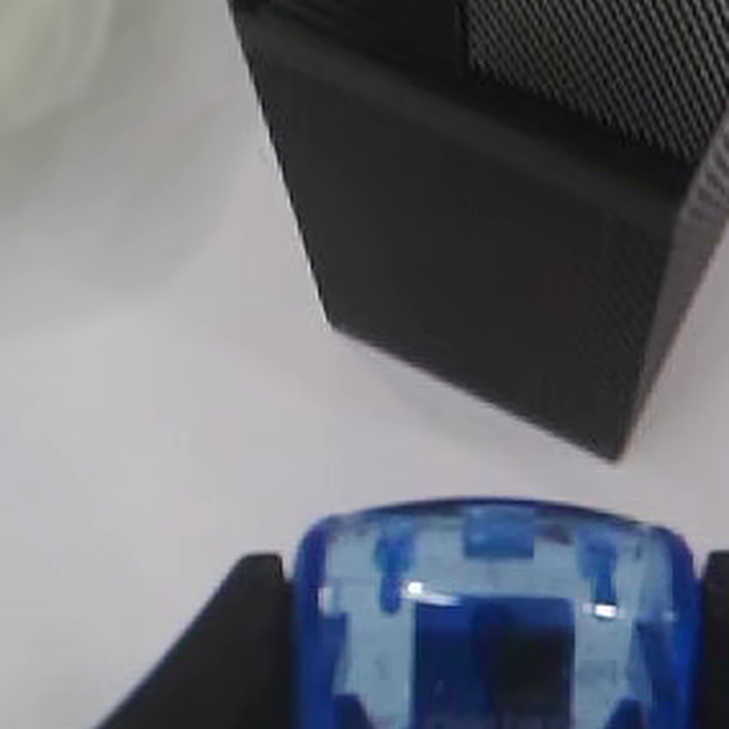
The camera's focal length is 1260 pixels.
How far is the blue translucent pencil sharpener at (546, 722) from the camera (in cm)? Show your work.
Physical span ≈ 3.2 cm
Edge pixels: (299, 722), (689, 722)
Apparent span = 689 − 299 = 390 px
Depth = focal length × physical span / apparent span = 1260 × 3.2 / 390 = 10.3 cm
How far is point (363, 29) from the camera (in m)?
0.223
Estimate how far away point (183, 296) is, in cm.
27.8
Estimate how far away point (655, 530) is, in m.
0.110
